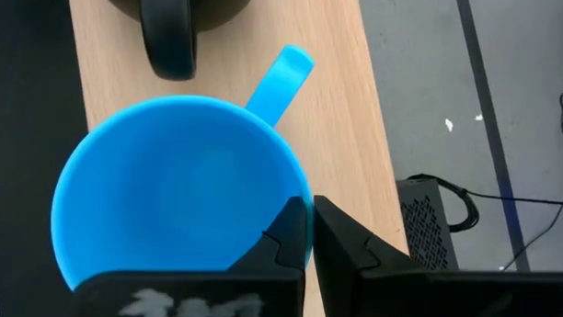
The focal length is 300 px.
**Question:** In three-dimensional space, how far apart are the surface at <499, 194> and the surface at <411, 130>?
**Answer:** around 0.53 meters

**Question:** depth from camera for the surface at <120, 234>
**Answer:** around 0.12 meters

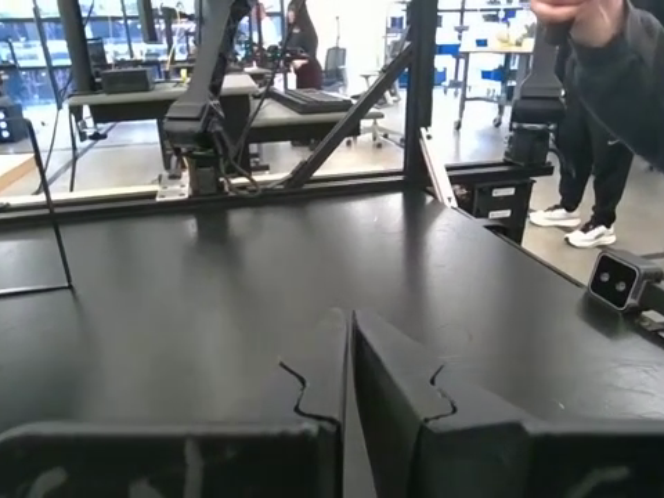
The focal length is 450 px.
**Question:** In three-dimensional space, how far apart are the surface at <556, 367> and the surface at <512, 129>?
**Answer:** around 0.63 meters

**Question:** depth from camera for the surface at <512, 129>
**Answer:** around 0.87 meters

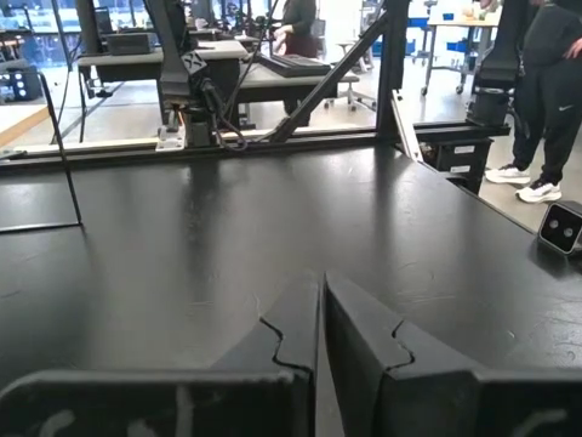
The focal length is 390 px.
**Question:** In three-dimensional space, how far apart are the surface at <304, 130> and the surface at <324, 208>?
**Answer:** around 0.34 meters

**Question:** depth from camera for the surface at <472, 204>
**Answer:** around 0.52 meters

